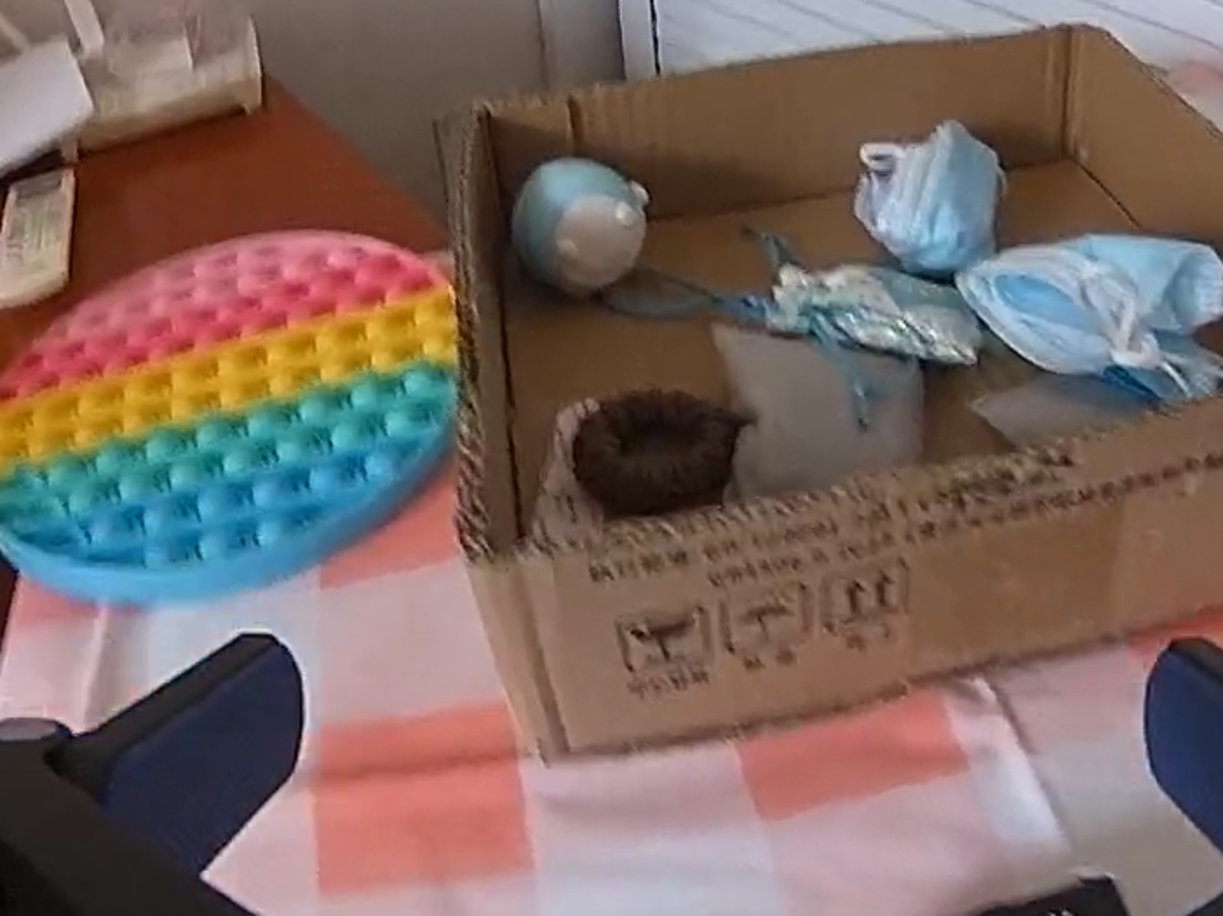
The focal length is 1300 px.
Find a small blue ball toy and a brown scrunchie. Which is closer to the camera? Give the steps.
Small blue ball toy: at (575, 223), depth ≈ 44.2 cm
Brown scrunchie: at (648, 453), depth ≈ 38.0 cm
Compare the depths: 38.0 < 44.2
Answer: brown scrunchie
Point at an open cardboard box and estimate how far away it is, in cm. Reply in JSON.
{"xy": [1020, 601], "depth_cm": 31.8}
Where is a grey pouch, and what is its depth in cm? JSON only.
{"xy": [819, 410], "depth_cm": 37.4}
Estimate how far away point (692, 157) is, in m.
0.506
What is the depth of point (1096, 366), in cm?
36.3
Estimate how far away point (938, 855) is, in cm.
29.4
